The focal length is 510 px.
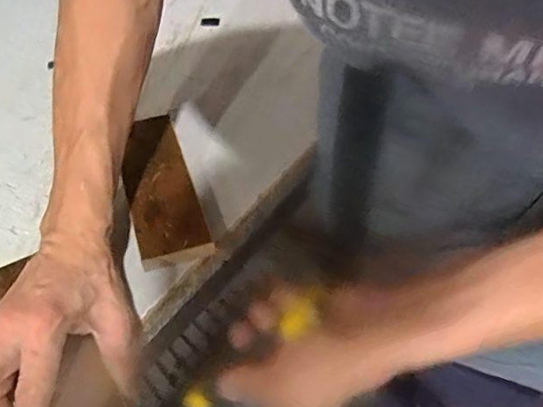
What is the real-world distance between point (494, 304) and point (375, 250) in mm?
152

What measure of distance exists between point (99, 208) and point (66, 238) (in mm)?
32

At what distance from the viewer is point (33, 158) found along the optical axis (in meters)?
0.475

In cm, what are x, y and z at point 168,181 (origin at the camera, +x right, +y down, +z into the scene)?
(-9.2, -1.5, 44.6)

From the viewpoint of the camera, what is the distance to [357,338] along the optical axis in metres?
0.278

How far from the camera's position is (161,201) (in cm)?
42.8

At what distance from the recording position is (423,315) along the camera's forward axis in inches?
10.83

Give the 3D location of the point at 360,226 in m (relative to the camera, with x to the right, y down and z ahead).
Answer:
(0.066, 0.022, 0.399)

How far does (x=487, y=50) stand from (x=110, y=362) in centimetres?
26.6

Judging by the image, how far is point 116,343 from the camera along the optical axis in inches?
12.52

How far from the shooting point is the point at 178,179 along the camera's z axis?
44.8cm

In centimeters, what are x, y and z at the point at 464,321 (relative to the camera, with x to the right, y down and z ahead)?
(9.9, 6.4, 26.7)

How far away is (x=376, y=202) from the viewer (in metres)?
0.393

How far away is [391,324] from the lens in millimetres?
277

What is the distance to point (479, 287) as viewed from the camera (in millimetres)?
277
